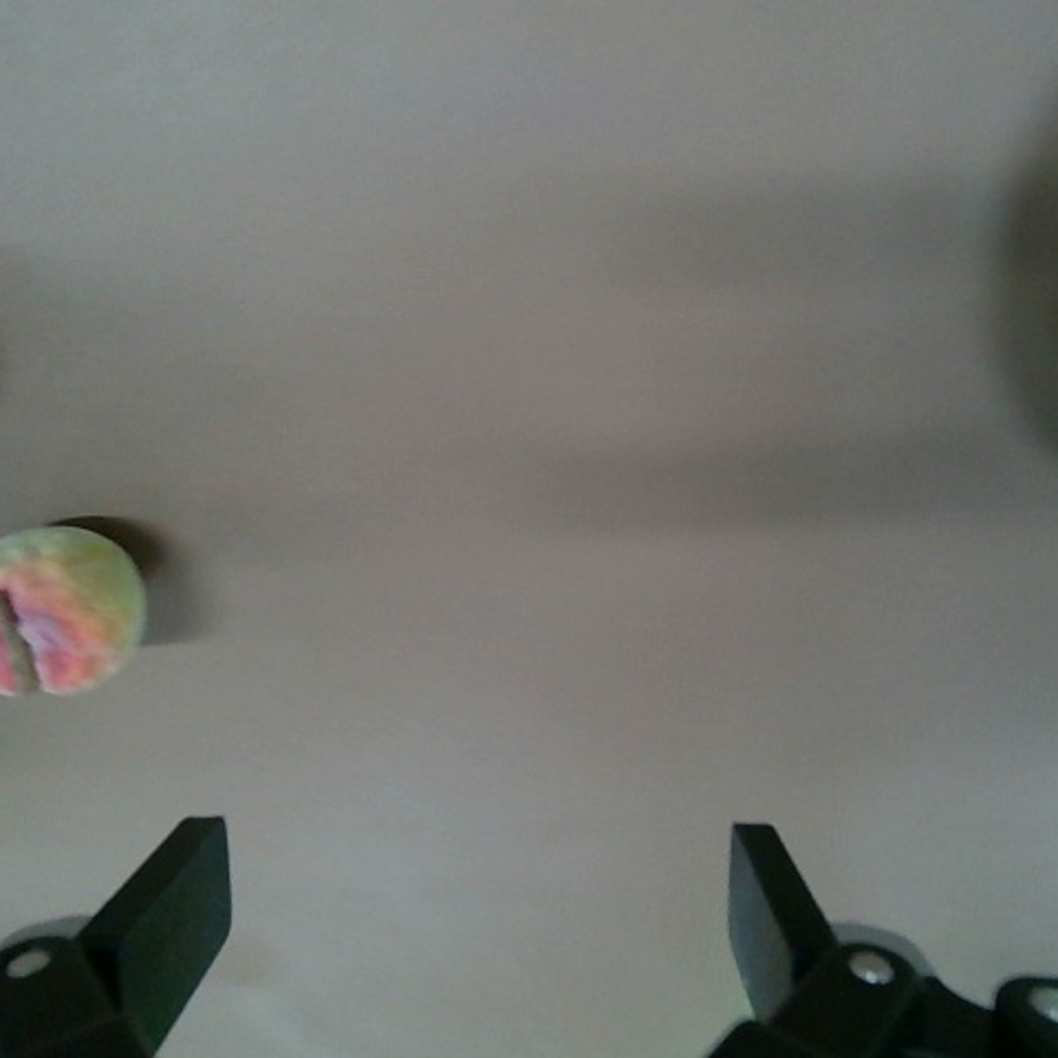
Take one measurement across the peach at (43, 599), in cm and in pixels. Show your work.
Real size ≈ 7.0 cm
Opposite edges: (41, 528), (47, 691)
Size in pixels = √((47 − 41)² + (691 − 528)²) = 163 px
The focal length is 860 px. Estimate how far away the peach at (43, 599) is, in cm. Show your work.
Depth = focal length × real size ÷ size in pixels = 860 × 7.0 ÷ 163 = 36.9 cm
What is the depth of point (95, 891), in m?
0.507
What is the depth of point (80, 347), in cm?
35.6
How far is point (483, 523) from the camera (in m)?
0.383
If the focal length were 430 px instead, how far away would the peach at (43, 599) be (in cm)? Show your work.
Depth = focal length × real size ÷ size in pixels = 430 × 7.0 ÷ 163 = 18.5 cm
